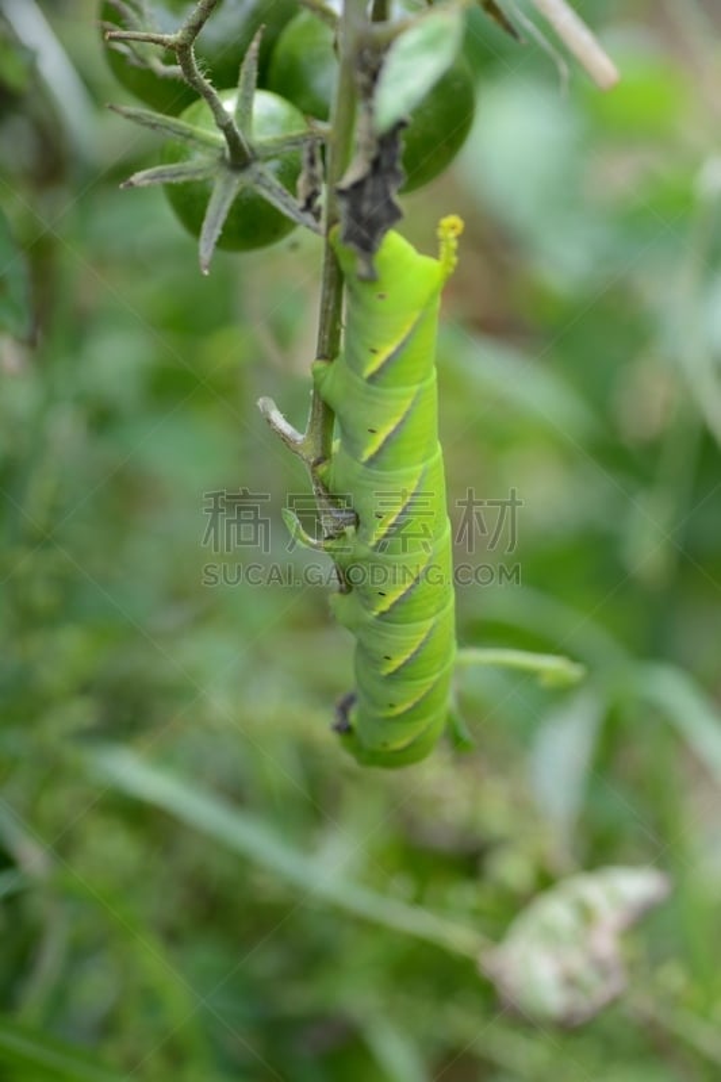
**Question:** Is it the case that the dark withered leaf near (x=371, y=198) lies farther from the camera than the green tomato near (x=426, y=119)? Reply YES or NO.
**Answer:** NO

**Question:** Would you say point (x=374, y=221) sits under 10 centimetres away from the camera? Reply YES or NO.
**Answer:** NO

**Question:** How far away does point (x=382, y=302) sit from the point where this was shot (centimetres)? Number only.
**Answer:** 29

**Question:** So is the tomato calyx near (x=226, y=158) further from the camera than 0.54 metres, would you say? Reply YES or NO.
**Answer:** NO

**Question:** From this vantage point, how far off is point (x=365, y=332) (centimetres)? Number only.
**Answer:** 29

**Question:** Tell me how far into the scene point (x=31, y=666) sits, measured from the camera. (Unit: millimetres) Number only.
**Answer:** 429

